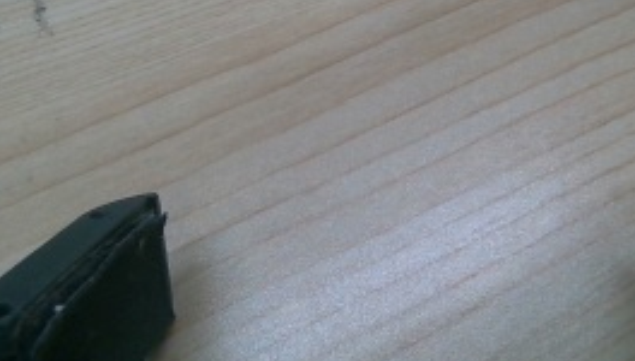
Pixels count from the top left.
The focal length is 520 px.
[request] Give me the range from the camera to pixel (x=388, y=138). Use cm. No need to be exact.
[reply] 12 cm
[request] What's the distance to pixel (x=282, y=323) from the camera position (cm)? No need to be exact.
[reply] 10 cm
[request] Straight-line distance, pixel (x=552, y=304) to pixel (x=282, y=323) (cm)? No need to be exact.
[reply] 5 cm
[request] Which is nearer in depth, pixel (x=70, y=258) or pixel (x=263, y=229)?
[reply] Pixel (x=70, y=258)
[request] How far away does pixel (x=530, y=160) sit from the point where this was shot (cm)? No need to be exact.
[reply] 12 cm
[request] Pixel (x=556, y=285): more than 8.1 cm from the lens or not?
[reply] Yes
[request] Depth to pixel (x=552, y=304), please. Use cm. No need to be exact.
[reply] 10 cm
